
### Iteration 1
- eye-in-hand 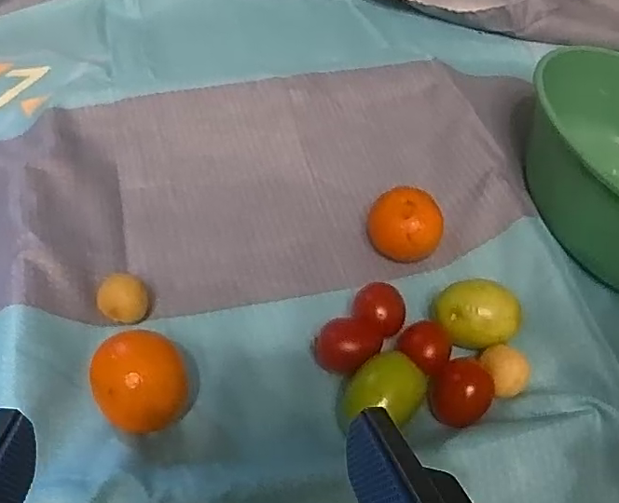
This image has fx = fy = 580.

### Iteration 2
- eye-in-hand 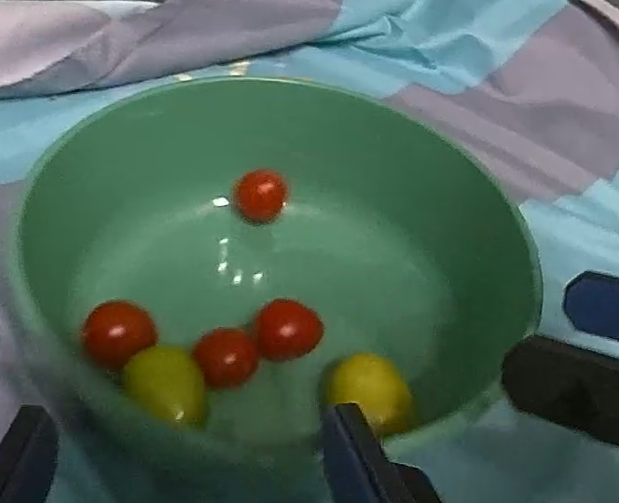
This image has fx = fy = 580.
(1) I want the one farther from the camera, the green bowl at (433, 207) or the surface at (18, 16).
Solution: the surface at (18, 16)
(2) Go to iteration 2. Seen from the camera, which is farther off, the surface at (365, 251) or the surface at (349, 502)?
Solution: the surface at (365, 251)
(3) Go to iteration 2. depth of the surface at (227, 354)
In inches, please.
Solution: 9 inches
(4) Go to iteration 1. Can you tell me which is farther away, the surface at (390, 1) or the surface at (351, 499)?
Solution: the surface at (390, 1)
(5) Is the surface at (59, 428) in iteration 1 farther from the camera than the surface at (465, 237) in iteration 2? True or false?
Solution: false
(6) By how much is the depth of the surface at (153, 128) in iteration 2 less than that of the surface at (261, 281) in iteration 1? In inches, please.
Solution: 2 inches
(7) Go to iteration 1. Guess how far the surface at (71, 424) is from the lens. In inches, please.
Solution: 9 inches
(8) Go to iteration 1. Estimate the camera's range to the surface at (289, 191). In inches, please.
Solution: 14 inches
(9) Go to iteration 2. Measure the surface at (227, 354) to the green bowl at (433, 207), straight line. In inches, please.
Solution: 5 inches
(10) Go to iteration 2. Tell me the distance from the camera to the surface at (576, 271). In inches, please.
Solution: 14 inches
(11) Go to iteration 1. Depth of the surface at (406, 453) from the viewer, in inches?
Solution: 4 inches
